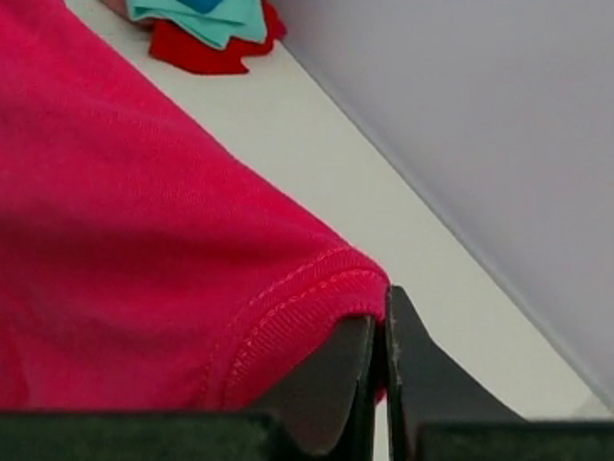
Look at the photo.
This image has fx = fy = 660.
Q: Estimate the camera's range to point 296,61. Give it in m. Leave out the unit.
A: 1.142
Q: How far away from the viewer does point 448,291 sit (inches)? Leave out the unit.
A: 35.6
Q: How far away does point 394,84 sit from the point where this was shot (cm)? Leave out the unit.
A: 103.5
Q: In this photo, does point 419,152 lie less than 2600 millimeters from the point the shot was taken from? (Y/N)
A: Y.
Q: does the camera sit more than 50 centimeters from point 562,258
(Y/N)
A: Y.
